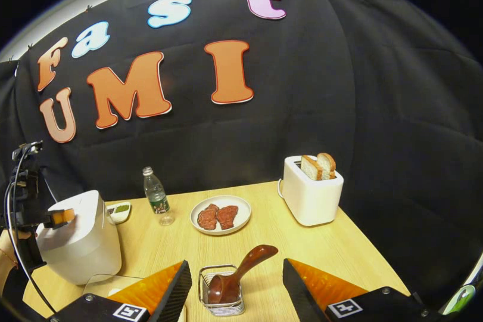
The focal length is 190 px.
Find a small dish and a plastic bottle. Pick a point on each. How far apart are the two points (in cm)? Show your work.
Small dish: at (224, 200), depth ~ 72.2 cm
Plastic bottle: at (152, 186), depth ~ 57.7 cm
Gap across the image ~ 23.3 cm
Depth gap = 72.2 - 57.7 = 14.5 cm
Total distance = sqrt(gap across the image**2 + depth gap**2) = sqrt(23.3**2 + 14.5**2) = 27.4 cm
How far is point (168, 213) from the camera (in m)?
0.638
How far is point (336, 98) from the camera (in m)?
0.670
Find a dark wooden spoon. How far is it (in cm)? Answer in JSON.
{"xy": [224, 283], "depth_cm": 30.1}
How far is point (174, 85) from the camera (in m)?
0.633
